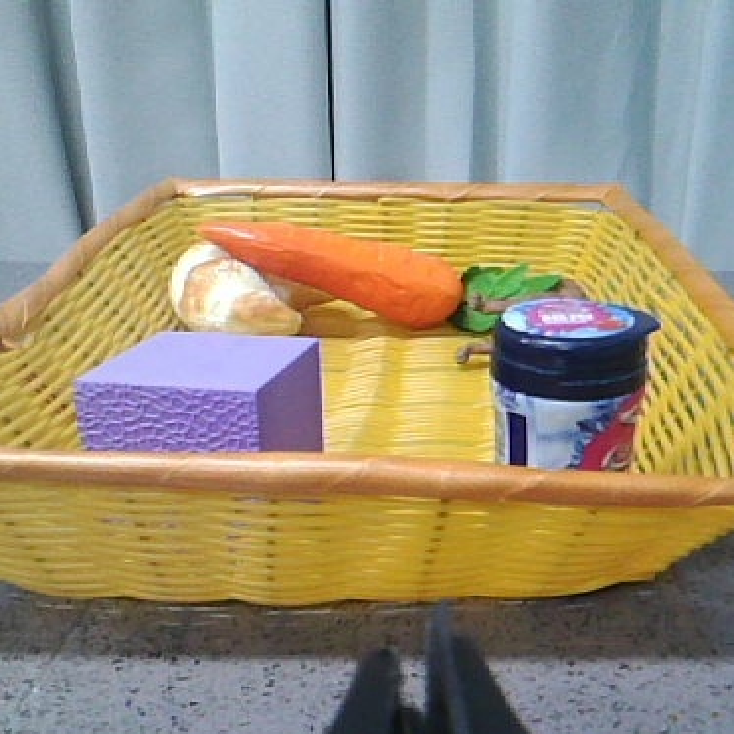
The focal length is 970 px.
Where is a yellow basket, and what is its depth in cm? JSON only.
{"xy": [143, 513], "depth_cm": 25.9}
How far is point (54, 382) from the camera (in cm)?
40.1
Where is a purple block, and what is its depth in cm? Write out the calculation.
Position in the image: (183, 390)
Opposite edges: (76, 391), (319, 391)
Size in pixels = 319 − 76 = 243 px
Physical size ≈ 7.9 cm
Distance = focal length × physical size / size in pixels = 970 × 7.9 / 243 = 31.5 cm
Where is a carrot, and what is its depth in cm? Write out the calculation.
Position in the image: (398, 281)
Opposite edges: (212, 221), (458, 303)
Size in pixels = √((458 − 212)² + (303 − 221)²) = 259 px
Physical size ≈ 13.5 cm
Distance = focal length × physical size / size in pixels = 970 × 13.5 / 259 = 50.6 cm
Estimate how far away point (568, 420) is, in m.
0.284
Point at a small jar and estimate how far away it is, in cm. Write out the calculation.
Position in the image: (570, 357)
Opposite edges: (491, 375), (642, 392)
Size in pixels = √((642 − 491)² + (392 − 375)²) = 152 px
Physical size ≈ 4.5 cm
Distance = focal length × physical size / size in pixels = 970 × 4.5 / 152 = 28.7 cm
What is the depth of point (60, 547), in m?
0.275
